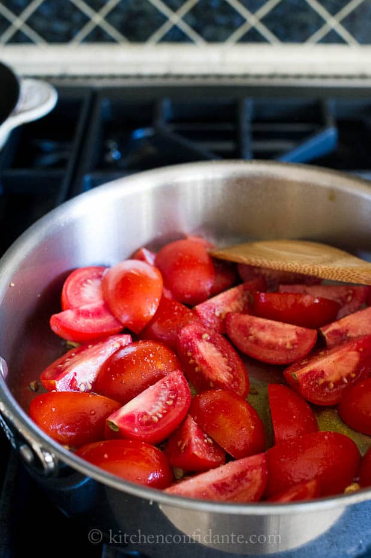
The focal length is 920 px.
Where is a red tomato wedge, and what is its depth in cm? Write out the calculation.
Pixel: (227, 482)
Endpoints: (165, 491), (265, 475)
Size in pixels = sqrt((265 - 165)^2 + (491 - 475)^2) = 101 px
Real size ≈ 5.5 cm
Depth = focal length * real size / size in pixels = 920 * 5.5 / 101 = 50.1 cm
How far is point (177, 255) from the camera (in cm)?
64.7
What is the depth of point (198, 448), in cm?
52.0
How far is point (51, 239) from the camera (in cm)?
61.0
